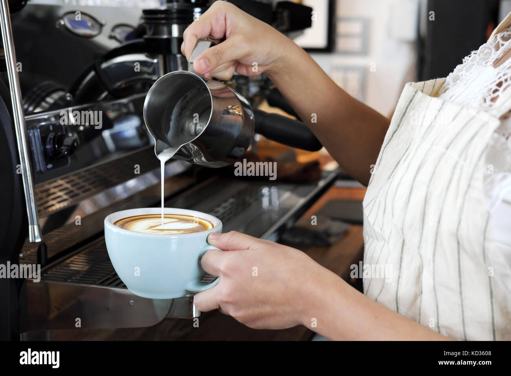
Looking through the camera, the light blue cup at (158, 255) is about 70 centimetres away.
The real-world width of the machine dial at (60, 145) is close to 4 centimetres.
The breadth of the light blue cup at (158, 255) is about 11 centimetres.
